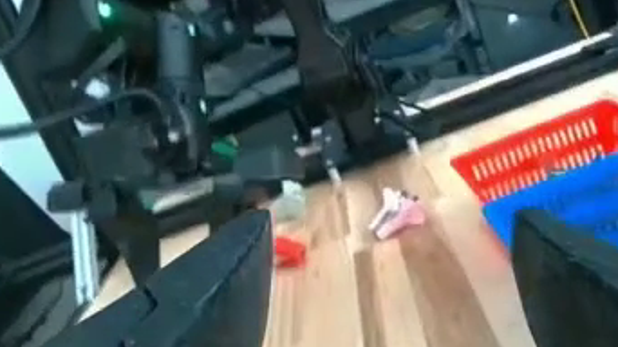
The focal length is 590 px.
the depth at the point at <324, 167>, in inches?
Its depth is about 30.6 in.

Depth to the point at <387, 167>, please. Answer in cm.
72.5 cm from the camera.

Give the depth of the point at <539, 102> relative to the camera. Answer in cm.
72.7 cm.

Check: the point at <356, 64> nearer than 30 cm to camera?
nope

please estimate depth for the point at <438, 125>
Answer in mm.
Maybe 763 mm.

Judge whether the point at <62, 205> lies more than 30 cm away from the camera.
yep

